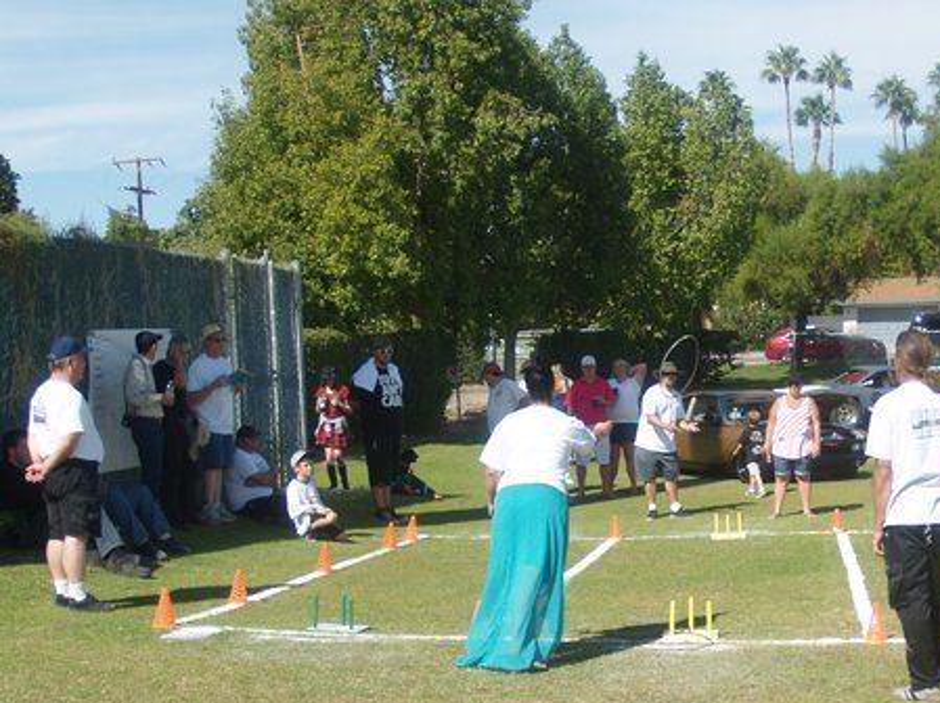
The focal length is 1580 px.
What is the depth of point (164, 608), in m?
10.35
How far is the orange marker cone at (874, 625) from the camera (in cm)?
968.0
